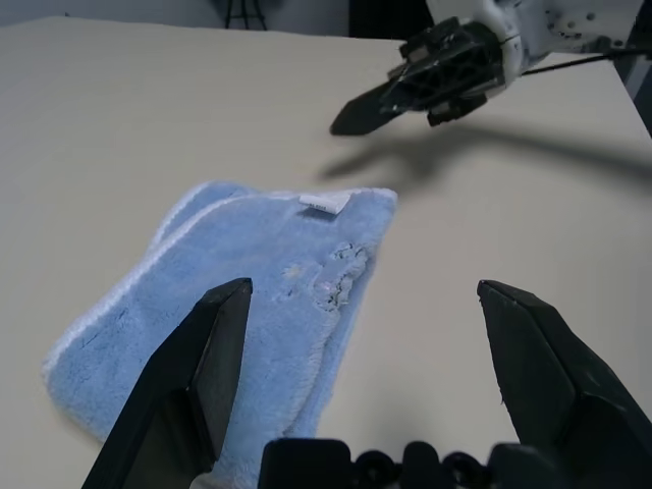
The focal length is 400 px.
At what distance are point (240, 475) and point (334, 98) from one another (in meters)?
0.42

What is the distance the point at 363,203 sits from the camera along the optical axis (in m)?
0.29

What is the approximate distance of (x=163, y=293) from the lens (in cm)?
23.0

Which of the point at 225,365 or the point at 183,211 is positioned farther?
the point at 183,211

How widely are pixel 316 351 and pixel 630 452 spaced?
0.492 ft

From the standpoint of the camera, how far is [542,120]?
1.343 feet

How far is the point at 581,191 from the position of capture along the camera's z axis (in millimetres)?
311

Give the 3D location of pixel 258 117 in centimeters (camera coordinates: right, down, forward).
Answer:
(-7.4, -14.3, 43.7)

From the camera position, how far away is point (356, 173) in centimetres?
34.0

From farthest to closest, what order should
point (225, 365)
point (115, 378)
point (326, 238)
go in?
point (326, 238), point (115, 378), point (225, 365)

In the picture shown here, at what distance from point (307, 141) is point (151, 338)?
24.8cm

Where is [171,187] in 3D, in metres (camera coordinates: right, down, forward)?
(-0.128, -0.051, 0.333)

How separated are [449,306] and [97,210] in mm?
270

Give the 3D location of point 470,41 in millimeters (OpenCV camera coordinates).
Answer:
(94, -136, 259)

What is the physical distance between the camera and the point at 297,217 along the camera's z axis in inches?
11.05

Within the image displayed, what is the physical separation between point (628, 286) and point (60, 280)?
0.35m

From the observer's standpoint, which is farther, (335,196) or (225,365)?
(335,196)

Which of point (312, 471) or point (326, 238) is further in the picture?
point (326, 238)

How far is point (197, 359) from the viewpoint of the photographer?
0.08 metres

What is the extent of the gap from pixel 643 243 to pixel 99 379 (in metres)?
0.33

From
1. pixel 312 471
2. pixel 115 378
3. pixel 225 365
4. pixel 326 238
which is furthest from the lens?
pixel 326 238

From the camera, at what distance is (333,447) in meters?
0.06

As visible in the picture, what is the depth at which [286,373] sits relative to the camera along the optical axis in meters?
0.19
